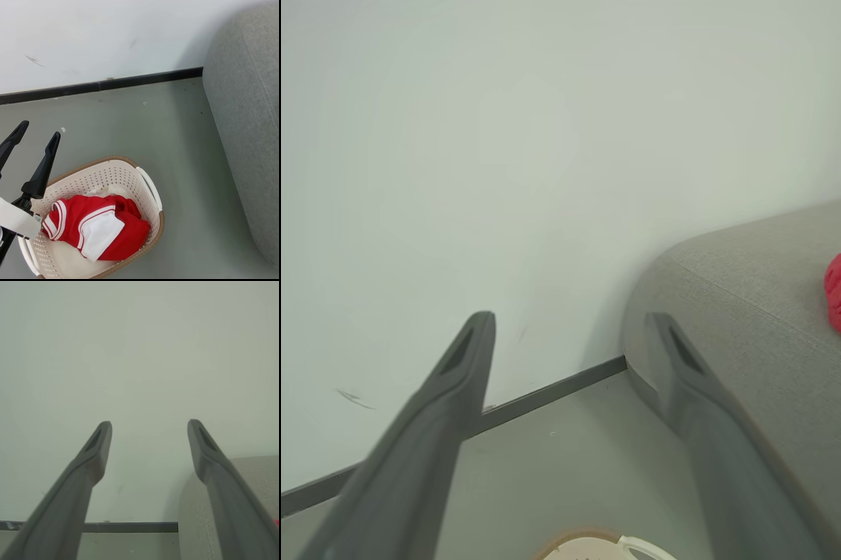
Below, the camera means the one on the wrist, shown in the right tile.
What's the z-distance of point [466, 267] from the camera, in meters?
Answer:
The depth is 0.507 m.
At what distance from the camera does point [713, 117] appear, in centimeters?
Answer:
I'd estimate 60.0 cm.
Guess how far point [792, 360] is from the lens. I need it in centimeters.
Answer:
Looks like 43.8 cm.
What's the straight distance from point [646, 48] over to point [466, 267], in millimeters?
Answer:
It's about 374 mm.
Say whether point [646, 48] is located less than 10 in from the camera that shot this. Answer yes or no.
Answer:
No.
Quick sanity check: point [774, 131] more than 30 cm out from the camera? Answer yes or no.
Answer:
Yes.
